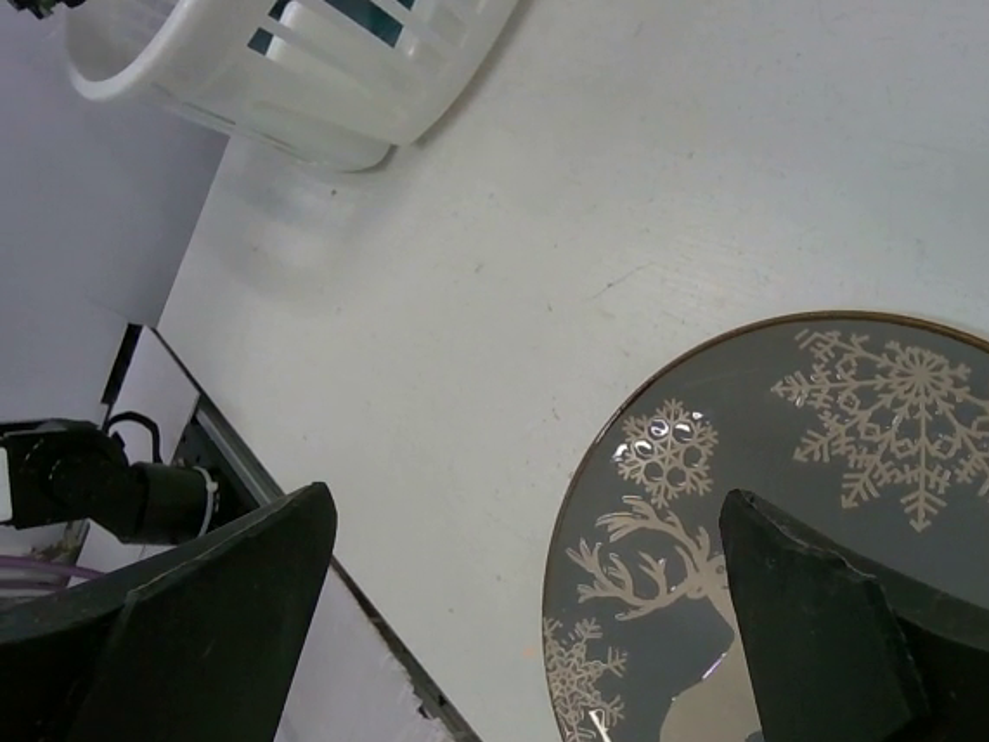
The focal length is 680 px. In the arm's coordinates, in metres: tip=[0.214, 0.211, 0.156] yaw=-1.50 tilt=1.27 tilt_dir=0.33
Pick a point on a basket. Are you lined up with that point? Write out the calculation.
Basket: at (333, 82)
Going straight down, the gripper lands at: (777, 555)
Error right in the image ~ -0.195 m
Error up in the image ~ 0.269 m
Image right, in the arm's axes = (cos(yaw), sin(yaw)) = (cos(-1.50), sin(-1.50)) = (0.071, -0.997)
Image up, in the arm's axes = (-sin(yaw), cos(yaw)) = (0.997, 0.071)
Move = error right * image right + error up * image up = -0.195 * (0.071, -0.997) + 0.269 * (0.997, 0.071) = (0.254, 0.214) m
New position = tip + move = (0.214, 0.211) + (0.254, 0.214) = (0.468, 0.425) m
Length of the move = sqrt(0.254**2 + 0.214**2) = 0.332 m
Lined up (within 0.02 m)? 0.332 >= 0.02, so no
